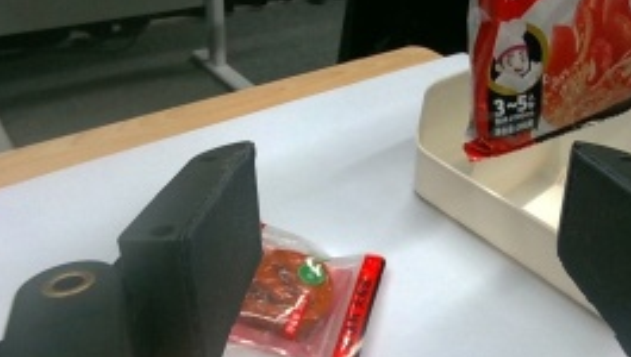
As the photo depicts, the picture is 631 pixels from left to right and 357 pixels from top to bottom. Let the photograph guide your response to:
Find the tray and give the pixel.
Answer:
[472,193]

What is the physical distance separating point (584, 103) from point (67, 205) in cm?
36.0

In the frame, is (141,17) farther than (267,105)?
Yes

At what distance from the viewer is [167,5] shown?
71.18 inches

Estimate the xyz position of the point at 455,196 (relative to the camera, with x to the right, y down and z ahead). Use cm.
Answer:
(10.6, 1.4, 38.0)

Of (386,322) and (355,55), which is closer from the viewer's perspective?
(386,322)

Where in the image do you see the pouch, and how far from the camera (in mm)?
(577, 22), 269 mm

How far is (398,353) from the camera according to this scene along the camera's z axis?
30.2 cm

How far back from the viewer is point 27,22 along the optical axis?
1619 mm

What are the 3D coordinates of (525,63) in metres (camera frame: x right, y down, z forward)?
(0.114, -0.063, 0.272)

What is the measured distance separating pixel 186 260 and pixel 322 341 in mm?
236

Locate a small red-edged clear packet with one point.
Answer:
[305,296]

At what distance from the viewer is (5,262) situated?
0.346m

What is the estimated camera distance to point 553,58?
0.909 ft

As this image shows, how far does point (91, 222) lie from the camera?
1.242ft

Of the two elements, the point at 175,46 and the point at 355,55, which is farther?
the point at 175,46

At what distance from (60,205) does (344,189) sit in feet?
0.681

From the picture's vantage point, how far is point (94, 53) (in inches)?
81.46

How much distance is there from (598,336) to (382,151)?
0.795 ft

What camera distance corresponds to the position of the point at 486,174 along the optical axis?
0.410 metres
